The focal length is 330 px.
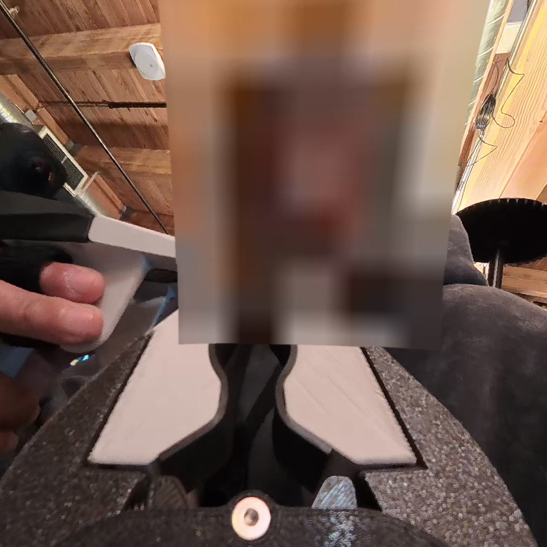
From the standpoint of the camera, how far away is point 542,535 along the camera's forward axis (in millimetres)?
168

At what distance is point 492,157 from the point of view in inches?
88.97

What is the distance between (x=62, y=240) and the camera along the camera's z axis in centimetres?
13.8

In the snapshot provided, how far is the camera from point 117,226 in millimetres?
144

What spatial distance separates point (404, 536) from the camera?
0.05 m

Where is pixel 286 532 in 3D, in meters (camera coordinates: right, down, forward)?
(0.002, 0.039, 0.047)

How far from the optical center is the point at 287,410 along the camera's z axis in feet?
0.23

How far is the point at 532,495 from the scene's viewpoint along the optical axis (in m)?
0.18

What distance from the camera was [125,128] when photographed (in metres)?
3.94

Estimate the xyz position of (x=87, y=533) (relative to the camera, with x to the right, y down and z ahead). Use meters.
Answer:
(-0.028, 0.039, 0.044)

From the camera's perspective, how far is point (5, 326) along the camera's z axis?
0.12 metres
